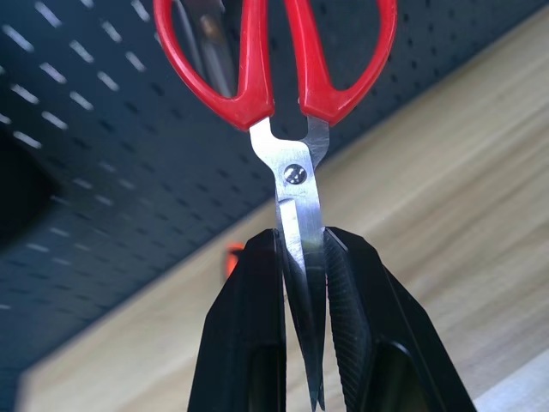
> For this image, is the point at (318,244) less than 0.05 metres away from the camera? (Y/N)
N
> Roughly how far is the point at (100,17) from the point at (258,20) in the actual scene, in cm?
16.4
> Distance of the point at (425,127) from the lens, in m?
0.333
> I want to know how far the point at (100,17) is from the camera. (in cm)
21.2
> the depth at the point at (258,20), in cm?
10.3
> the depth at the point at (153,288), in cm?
38.4
